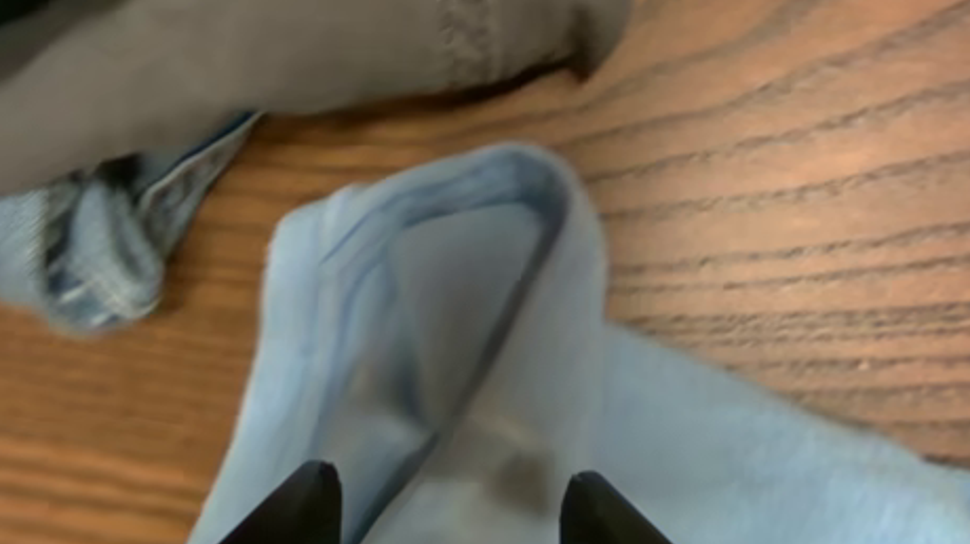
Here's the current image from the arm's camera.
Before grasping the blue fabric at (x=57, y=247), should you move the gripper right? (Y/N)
N.

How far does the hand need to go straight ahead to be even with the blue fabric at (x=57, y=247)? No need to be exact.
About 5 centimeters.

